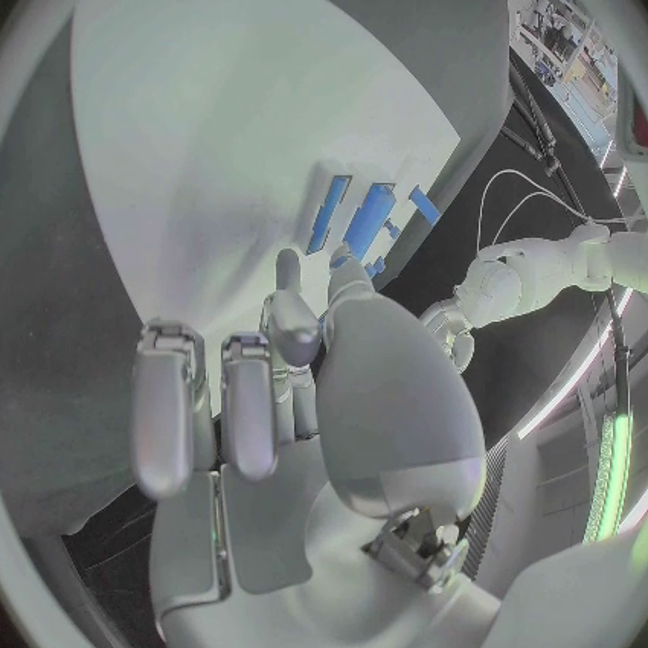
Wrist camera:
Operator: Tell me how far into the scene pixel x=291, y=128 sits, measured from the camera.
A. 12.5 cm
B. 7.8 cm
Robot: B
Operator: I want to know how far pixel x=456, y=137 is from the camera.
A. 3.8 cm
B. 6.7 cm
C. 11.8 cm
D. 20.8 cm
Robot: D
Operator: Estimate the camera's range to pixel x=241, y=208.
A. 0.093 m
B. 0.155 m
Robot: A
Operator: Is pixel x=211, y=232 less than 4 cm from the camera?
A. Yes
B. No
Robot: B
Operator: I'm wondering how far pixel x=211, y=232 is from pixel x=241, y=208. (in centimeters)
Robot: 1.8 cm
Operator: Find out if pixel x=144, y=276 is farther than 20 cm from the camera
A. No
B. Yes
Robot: A
